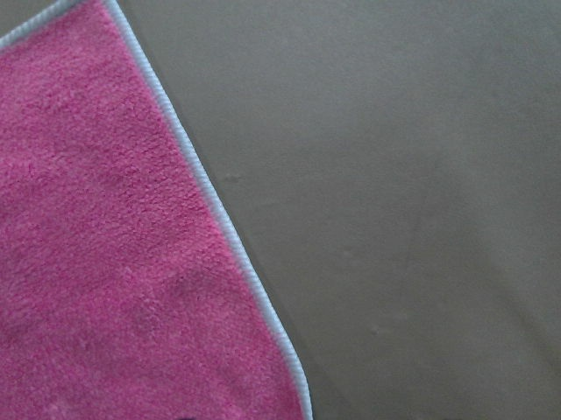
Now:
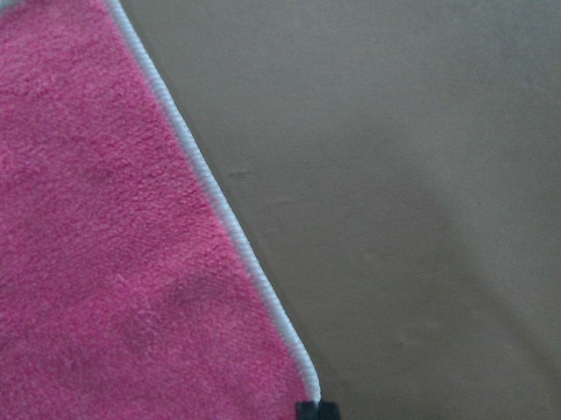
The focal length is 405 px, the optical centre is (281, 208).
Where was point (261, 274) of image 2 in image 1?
[251, 270]
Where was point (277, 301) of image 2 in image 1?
[265, 294]
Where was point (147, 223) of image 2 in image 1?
[152, 223]
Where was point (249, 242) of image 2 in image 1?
[241, 241]
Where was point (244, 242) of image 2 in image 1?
[236, 242]
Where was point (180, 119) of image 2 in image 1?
[182, 131]
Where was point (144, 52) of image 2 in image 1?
[151, 71]
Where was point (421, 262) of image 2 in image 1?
[394, 263]
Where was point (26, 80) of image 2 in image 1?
[49, 95]
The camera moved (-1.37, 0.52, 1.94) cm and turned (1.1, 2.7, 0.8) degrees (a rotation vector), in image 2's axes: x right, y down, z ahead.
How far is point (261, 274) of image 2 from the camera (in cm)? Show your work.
In image 1: (251, 270)
Lens distortion: small
With the camera's turn undone = (251, 270) rotated by (-1.1, -2.7, -0.8) degrees = (233, 279)
Parallax in x = 233 - 261 = -28 px
Pixels from centre = 233 - 281 = -48 px
Depth = (focal length * move right - pixels from centre * move ahead) / parallax = (405 * (-1.37) - (-48) * 1.94) / (-28) = (-554.85 - (-93.12)) / (-28) = -461.73 / (-28) = 16.5 cm
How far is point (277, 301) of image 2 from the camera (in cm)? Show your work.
In image 1: (265, 294)
Lens distortion: small
With the camera's turn undone = (265, 294) rotated by (-1.1, -2.7, -0.8) degrees = (247, 303)
Parallax in x = 247 - 277 = -30 px
Pixels from centre = 247 - 281 = -34 px
Depth = (focal length * move right - pixels from centre * move ahead) / parallax = (405 * (-1.37) - (-34) * 1.94) / (-30) = (-554.85 - (-65.96)) / (-30) = -488.89 / (-30) = 16.3 cm
